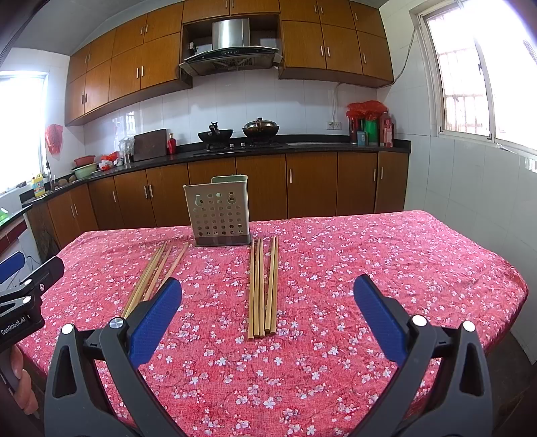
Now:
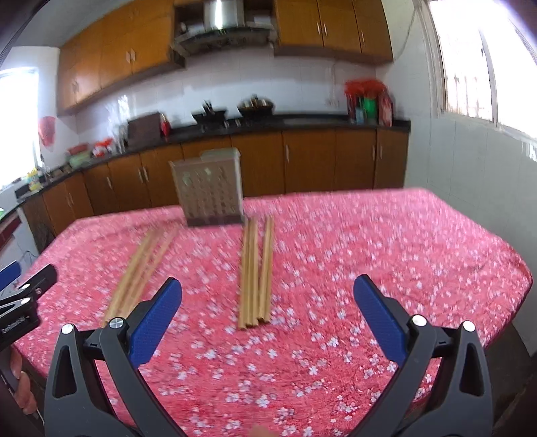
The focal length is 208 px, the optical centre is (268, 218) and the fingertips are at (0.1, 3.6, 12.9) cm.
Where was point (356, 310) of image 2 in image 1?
[354, 323]
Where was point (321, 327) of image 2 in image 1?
[322, 338]
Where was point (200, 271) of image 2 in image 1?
[210, 287]
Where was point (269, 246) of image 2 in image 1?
[274, 265]
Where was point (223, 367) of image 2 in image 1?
[232, 373]
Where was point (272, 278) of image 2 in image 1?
[277, 294]
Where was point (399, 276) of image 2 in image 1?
[394, 292]
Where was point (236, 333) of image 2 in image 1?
[245, 343]
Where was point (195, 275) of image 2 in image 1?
[205, 291]
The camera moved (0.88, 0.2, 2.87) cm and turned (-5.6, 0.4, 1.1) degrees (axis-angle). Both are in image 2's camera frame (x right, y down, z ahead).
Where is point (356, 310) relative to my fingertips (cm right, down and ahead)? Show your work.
In image 1: (354, 323)
Lens distortion: too large to triangulate
Depth ≈ 22.0 cm
Right of the camera ≈ 10.8 cm
Down from the camera ≈ 11.2 cm
Offset = (right, down, depth) - fingertips = (10.8, 11.2, 22.0) - (0.1, 3.6, 12.9) = (10.7, 7.6, 9.1) cm
Would closing now pinch that exact spot? no
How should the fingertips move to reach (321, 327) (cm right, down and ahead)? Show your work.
In image 1: (322, 338)
Lens distortion: too large to triangulate
Depth ≈ 20.7 cm
Right of the camera ≈ 6.0 cm
Down from the camera ≈ 12.3 cm
Offset = (right, down, depth) - fingertips = (6.0, 12.3, 20.7) - (0.1, 3.6, 12.9) = (5.9, 8.7, 7.8) cm
Would closing now pinch that exact spot? no
